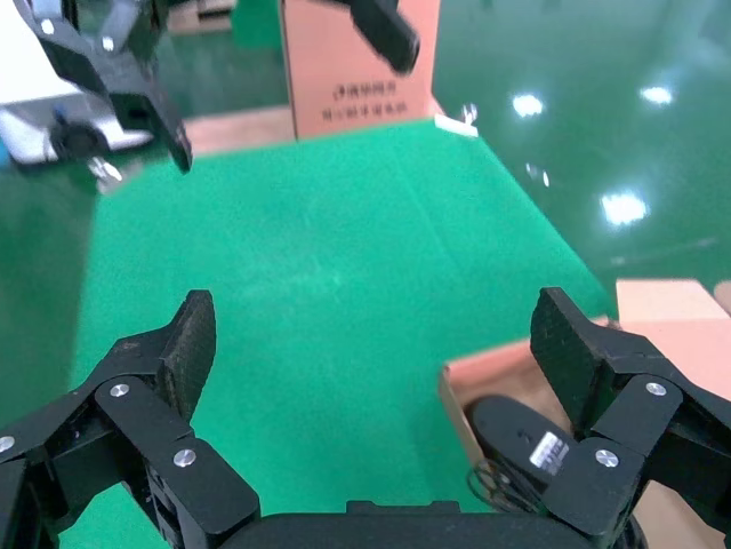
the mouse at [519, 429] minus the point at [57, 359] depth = -86 centimeters
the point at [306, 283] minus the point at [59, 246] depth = -101 centimeters
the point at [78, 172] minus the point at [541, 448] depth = 142 centimeters
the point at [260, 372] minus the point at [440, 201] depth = -19 centimeters
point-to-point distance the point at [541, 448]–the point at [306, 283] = 30 centimeters
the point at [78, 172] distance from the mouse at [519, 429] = 196 centimeters
